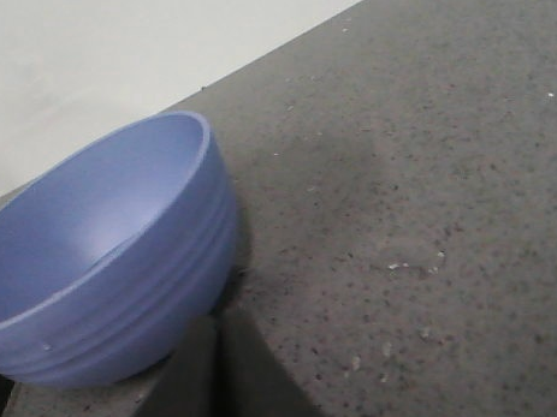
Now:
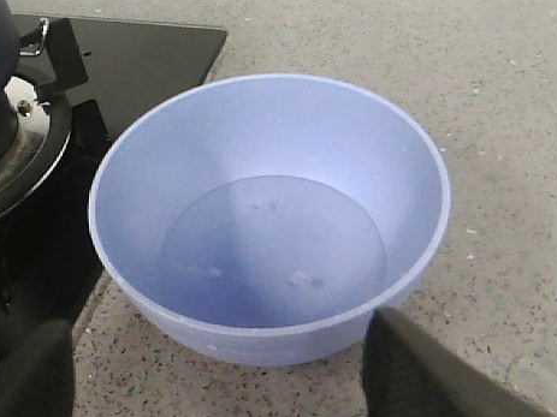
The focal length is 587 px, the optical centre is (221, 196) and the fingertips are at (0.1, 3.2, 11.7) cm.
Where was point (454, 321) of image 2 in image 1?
[315, 253]
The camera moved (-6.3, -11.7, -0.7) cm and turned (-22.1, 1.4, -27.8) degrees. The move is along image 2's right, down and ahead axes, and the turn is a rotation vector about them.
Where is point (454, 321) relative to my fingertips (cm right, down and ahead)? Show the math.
Match in image 1: (315, 253)
Lens distortion: small
Corrected for the turn = (315, 253) rotated by (22.1, -1.4, 27.8) degrees = (320, 67)
Shift in y = 67 - 321 = -254 px
Pixels from centre = 67 - 196 = -129 px
Depth = (focal length * move down - pixels from centre * move ahead) / shift = (587 * (-11.7) - (-129) * (-0.7)) / (-254) = (-6867.9 - 90.3) / (-254) = -6958.2 / (-254) = 27.4 cm
Right of the camera = (x - centre x) * depth / focal length = (454 - 221) * 27.4 / 587 = 10.9 cm
Down from the camera = (y - centre y) * depth / focal length = (321 - 196) * 27.4 / 587 = 5.8 cm
Offset = (right, down, depth) - fingertips = (10.9, 5.8, 27.4) - (0.1, 3.2, 11.7) = (10.8, 2.6, 15.7) cm
Between the fingers? no
